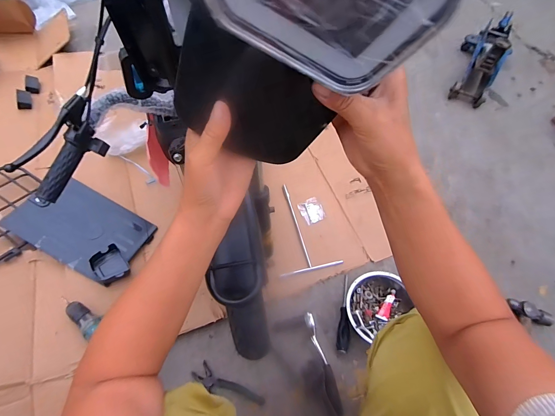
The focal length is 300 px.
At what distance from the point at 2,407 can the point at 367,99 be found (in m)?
0.857

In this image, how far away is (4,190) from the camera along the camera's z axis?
813 millimetres

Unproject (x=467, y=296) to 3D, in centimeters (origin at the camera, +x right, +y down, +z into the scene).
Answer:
(19.9, 9.4, 32.6)

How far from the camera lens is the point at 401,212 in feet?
1.039

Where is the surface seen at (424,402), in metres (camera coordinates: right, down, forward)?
(0.192, 0.256, 0.399)

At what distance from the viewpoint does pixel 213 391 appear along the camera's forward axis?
27.59 inches

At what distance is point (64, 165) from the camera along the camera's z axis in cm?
48.4

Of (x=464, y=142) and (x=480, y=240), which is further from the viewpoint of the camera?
(x=464, y=142)

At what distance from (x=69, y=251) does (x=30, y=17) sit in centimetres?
121.8

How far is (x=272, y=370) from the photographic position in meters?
0.747

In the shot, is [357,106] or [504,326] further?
[504,326]

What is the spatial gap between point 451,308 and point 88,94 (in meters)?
0.584

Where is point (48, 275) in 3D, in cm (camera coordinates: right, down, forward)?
(-58.9, 17.4, 73.2)

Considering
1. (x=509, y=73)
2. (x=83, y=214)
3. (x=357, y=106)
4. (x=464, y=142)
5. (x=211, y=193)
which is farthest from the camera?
(x=509, y=73)

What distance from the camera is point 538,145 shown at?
1.102m

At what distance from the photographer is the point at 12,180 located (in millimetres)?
838

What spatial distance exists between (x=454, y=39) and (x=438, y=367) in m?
1.427

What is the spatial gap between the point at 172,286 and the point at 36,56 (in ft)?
5.087

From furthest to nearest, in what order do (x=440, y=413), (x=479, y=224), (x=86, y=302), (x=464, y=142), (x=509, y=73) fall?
(x=509, y=73), (x=464, y=142), (x=479, y=224), (x=86, y=302), (x=440, y=413)

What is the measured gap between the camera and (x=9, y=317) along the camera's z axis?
661 millimetres

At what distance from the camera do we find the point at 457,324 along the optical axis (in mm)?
335

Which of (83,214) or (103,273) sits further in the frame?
(83,214)

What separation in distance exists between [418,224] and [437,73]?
46.18 inches
